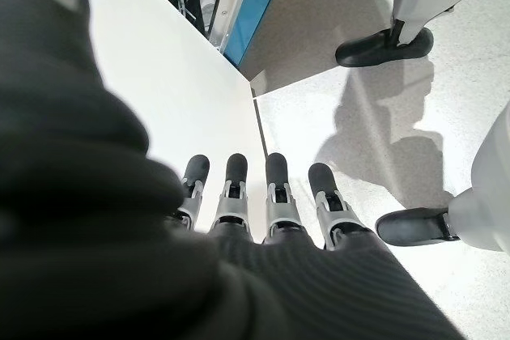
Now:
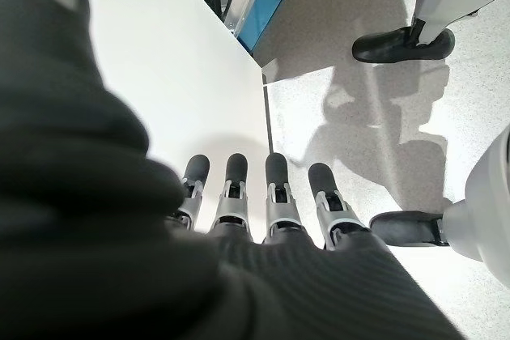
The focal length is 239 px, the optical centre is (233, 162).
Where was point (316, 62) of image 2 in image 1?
[302, 71]
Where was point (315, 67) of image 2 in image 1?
[301, 76]
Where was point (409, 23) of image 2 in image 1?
[387, 26]
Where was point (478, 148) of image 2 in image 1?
[471, 139]
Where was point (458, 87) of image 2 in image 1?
[443, 82]
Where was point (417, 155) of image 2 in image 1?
[412, 152]
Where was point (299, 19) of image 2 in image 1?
[281, 33]
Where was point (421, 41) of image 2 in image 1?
[401, 41]
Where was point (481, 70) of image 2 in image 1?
[462, 63]
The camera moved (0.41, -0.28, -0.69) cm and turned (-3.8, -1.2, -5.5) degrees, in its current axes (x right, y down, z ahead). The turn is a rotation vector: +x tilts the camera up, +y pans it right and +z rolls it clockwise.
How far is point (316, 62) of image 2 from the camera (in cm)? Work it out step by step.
Match in image 1: (302, 71)
Lens distortion: small
Corrected for the turn = (302, 71) rotated by (3.8, 1.2, 5.5) degrees = (319, 59)
Shift in x = 319 − 316 = 3 px, too small to triangulate
Depth by eye ≈ 55.6 cm
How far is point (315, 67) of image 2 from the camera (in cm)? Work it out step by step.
Match in image 1: (301, 76)
Lens distortion: small
Corrected for the turn = (301, 76) rotated by (3.8, 1.2, 5.5) degrees = (317, 64)
Shift in y = 64 − 67 = -3 px, too small to triangulate
Depth by eye ≈ 55.6 cm
